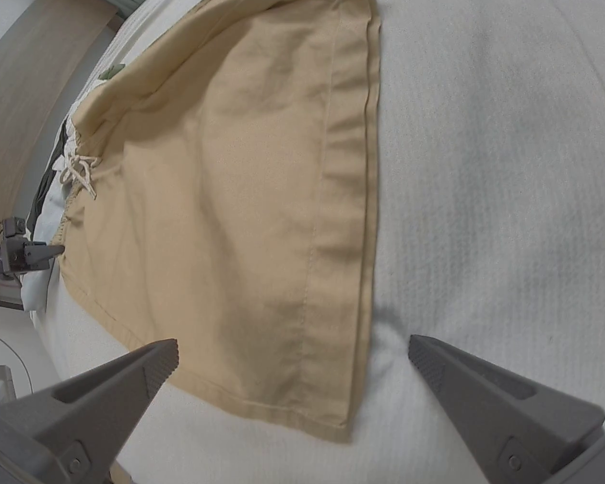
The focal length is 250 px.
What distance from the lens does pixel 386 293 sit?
0.285 feet

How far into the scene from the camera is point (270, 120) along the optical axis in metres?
0.127

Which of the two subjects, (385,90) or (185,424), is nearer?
(385,90)

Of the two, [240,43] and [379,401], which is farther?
[240,43]

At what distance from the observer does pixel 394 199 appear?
0.092m

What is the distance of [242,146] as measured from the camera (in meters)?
0.129

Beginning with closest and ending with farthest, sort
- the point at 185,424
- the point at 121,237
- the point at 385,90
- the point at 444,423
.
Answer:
the point at 444,423, the point at 385,90, the point at 185,424, the point at 121,237

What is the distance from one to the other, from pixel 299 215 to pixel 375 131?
0.050 metres

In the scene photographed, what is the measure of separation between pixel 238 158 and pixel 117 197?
194 millimetres

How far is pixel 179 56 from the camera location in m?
0.154

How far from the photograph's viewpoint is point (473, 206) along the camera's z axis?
7.7 centimetres

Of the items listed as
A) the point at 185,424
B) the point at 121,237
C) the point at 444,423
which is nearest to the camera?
the point at 444,423

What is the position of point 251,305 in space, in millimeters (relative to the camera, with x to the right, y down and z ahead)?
(-23, 30, 113)

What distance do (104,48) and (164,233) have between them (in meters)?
1.456

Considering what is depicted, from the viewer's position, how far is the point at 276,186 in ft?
0.389

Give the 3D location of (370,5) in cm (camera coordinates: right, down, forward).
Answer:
(4.1, -13.5, 10.5)

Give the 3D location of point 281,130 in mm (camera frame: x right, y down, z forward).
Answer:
(-11, -59, 124)

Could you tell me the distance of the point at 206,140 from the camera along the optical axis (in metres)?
0.136

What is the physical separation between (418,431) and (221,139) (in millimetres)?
165

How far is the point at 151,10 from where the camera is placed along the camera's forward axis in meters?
0.508

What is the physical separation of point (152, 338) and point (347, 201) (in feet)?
0.502

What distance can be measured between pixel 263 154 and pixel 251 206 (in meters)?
0.029

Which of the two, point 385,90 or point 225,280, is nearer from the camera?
point 385,90
